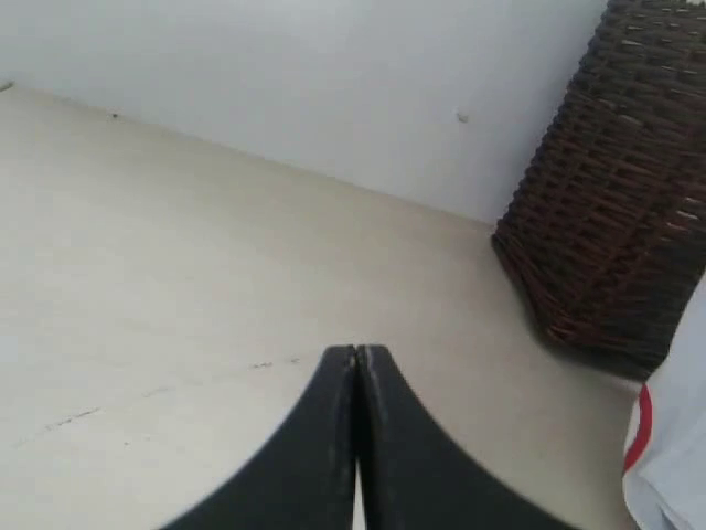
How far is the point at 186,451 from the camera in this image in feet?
0.996

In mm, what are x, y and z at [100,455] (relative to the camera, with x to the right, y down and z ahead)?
(-131, 112, 287)

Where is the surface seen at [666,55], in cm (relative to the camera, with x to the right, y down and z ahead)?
(24.2, -14.2, 42.1)

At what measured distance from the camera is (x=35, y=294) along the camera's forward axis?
369 millimetres

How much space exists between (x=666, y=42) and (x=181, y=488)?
0.457m

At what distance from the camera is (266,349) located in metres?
0.390

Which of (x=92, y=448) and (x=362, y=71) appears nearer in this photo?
(x=92, y=448)

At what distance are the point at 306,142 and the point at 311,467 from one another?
2.068 ft

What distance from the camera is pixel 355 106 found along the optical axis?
0.654m

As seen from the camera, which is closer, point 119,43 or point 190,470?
point 190,470

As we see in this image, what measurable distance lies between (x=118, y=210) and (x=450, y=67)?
0.389 m

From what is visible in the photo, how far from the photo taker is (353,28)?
0.604 meters

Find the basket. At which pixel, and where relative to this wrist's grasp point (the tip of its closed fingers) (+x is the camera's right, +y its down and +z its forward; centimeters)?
[618, 211], offset (21.6, -5.5, 32.6)

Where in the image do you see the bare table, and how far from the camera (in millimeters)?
[167, 287], 415 millimeters

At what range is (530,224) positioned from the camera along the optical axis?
1.786 feet

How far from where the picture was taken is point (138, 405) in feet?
1.048

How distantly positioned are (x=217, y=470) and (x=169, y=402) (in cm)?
5.4

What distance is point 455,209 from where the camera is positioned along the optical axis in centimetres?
72.2

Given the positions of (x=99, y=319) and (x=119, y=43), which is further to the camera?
(x=119, y=43)
